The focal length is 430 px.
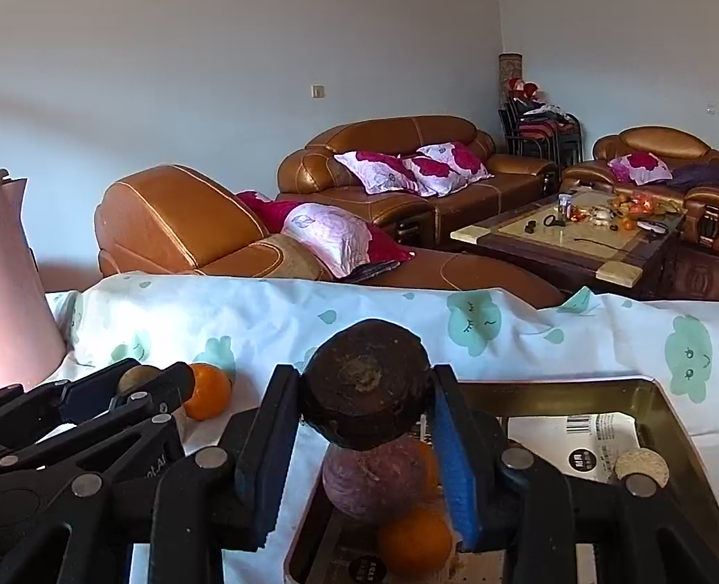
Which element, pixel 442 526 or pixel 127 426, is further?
pixel 442 526

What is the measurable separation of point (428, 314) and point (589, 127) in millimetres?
4361

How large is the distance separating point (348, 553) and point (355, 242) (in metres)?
1.263

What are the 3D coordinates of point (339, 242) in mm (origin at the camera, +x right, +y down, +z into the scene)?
(-66, -161, 1374)

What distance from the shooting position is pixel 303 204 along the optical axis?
1.499 m

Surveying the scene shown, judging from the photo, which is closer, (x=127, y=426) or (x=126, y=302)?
(x=127, y=426)

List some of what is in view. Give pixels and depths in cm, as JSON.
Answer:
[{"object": "pink tin tray", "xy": [693, 455], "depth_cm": 16.0}, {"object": "purple fruit", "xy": [371, 475], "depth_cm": 17.1}, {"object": "dark brown round fruit", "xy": [366, 391], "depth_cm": 11.0}, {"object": "orange", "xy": [416, 540], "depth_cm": 17.1}]

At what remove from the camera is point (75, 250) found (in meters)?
1.964

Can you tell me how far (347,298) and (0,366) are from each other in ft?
1.178

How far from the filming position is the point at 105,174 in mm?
1969

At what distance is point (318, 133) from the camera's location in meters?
2.830

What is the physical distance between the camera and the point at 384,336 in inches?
4.73

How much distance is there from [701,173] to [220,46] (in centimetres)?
364.0

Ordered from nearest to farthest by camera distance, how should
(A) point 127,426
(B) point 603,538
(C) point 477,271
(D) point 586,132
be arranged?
1. (B) point 603,538
2. (A) point 127,426
3. (C) point 477,271
4. (D) point 586,132

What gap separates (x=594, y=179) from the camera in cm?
297.6

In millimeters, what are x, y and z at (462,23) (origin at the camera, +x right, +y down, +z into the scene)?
(1018, -2629, 3486)

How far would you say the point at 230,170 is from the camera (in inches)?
97.59

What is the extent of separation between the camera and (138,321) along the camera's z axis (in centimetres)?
37.0
